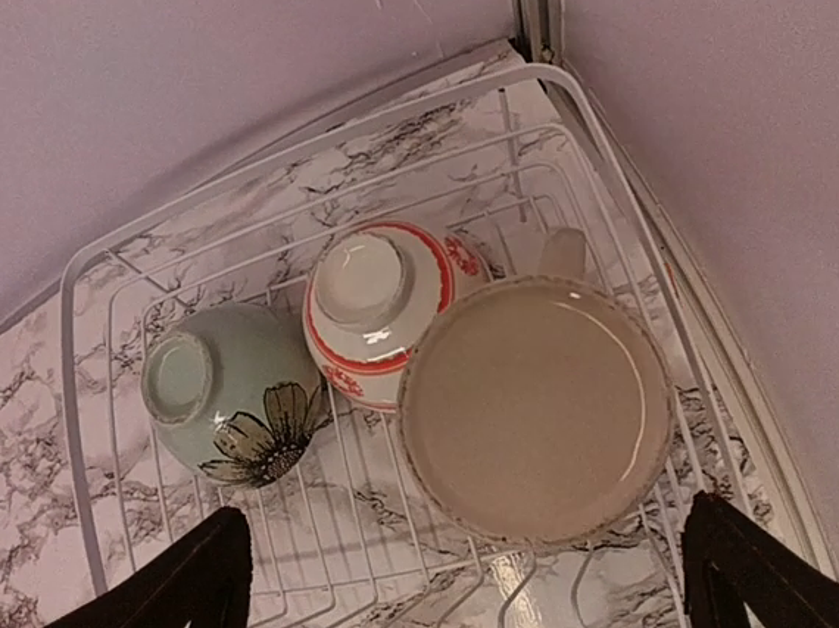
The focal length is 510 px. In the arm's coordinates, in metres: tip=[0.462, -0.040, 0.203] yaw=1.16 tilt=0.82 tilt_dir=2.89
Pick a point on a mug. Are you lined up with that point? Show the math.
Mug: at (533, 406)
Going straight down, the gripper lands at: (481, 524)
Gap right in the picture ≈ 0.014 m
Gap up in the picture ≈ 0.030 m
Picture right, in the arm's axes = (cos(yaw), sin(yaw)) = (cos(1.16), sin(1.16)) = (0.399, 0.917)
Picture up, in the arm's axes = (-sin(yaw), cos(yaw)) = (-0.917, 0.399)
Move = gap right × picture right + gap up × picture up = 0.014 × (0.399, 0.917) + 0.030 × (-0.917, 0.399) = (-0.022, 0.025) m
New position = tip + move = (0.462, -0.040) + (-0.022, 0.025) = (0.440, -0.015) m
Length of the move = √((-0.022)² + 0.025²) = 0.033 m
Lined up (within 0.02 m)? 0.033 ≥ 0.02, so no
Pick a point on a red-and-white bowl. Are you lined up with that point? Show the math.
Red-and-white bowl: at (371, 309)
Going straight down, the gripper lands at: (481, 524)
Gap right in the picture ≈ -0.060 m
Gap up in the picture ≈ 0.085 m
Picture right, in the arm's axes = (cos(yaw), sin(yaw)) = (cos(1.16), sin(1.16)) = (0.399, 0.917)
Picture up, in the arm's axes = (-sin(yaw), cos(yaw)) = (-0.917, 0.399)
Move = gap right × picture right + gap up × picture up = -0.060 × (0.399, 0.917) + 0.085 × (-0.917, 0.399) = (-0.102, -0.021) m
New position = tip + move = (0.462, -0.040) + (-0.102, -0.021) = (0.360, -0.061) m
Length of the move = √((-0.102)² + (-0.021)²) = 0.104 m
Lined up (within 0.02 m)? 0.104 ≥ 0.02, so no
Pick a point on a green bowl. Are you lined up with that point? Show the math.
Green bowl: at (221, 403)
Going straight down, the gripper lands at: (481, 524)
Gap right in the picture ≈ -0.145 m
Gap up in the picture ≈ 0.042 m
Picture right, in the arm's axes = (cos(yaw), sin(yaw)) = (cos(1.16), sin(1.16)) = (0.399, 0.917)
Picture up, in the arm's axes = (-sin(yaw), cos(yaw)) = (-0.917, 0.399)
Move = gap right × picture right + gap up × picture up = -0.145 × (0.399, 0.917) + 0.042 × (-0.917, 0.399) = (-0.096, -0.116) m
New position = tip + move = (0.462, -0.040) + (-0.096, -0.116) = (0.366, -0.156) m
Length of the move = √((-0.096)² + (-0.116)²) = 0.151 m
Lined up (within 0.02 m)? 0.151 ≥ 0.02, so no
